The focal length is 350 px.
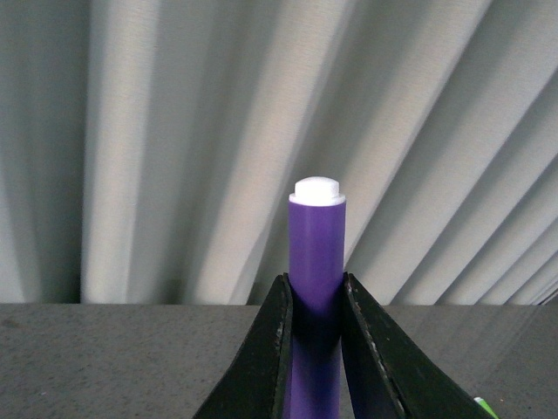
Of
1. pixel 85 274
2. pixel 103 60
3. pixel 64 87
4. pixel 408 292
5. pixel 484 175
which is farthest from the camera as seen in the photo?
pixel 408 292

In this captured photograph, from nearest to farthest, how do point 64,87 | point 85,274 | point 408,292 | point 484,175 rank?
point 64,87, point 85,274, point 484,175, point 408,292

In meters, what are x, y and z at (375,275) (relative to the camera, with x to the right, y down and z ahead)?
(0.146, 0.092, 0.526)

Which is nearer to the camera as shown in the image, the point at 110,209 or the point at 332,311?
the point at 332,311

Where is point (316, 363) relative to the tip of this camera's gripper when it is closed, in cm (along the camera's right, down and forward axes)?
(0.1, 1.8, -0.9)

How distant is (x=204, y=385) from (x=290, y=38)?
335mm

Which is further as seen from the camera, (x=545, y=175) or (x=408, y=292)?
(x=408, y=292)

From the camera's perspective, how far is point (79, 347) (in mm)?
342

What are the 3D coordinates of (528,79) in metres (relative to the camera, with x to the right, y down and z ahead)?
(0.262, -0.141, 0.362)

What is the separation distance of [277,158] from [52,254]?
0.269 m

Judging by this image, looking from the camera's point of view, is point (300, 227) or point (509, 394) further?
point (509, 394)

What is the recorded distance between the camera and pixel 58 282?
401mm

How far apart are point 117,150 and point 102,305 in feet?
0.643

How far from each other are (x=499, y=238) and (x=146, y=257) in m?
0.522

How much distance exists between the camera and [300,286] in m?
0.089

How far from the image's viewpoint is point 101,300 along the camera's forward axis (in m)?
0.396

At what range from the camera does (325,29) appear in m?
0.282

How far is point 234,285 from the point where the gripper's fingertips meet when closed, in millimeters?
338

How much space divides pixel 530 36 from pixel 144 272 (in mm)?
473

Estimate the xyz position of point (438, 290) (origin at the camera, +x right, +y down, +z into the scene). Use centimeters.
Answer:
(26.4, 12.5, 57.3)

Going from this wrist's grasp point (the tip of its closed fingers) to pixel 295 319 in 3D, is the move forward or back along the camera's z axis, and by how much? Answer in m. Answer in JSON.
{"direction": "back", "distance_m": 0.023}

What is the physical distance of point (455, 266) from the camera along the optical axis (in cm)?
54.4

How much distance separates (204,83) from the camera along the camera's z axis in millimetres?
333

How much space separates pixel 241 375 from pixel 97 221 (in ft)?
1.076

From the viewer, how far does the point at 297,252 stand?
0.088 m

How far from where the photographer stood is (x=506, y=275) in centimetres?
62.0

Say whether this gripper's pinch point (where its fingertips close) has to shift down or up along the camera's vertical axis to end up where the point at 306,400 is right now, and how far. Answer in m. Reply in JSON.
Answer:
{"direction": "down", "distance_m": 0.030}
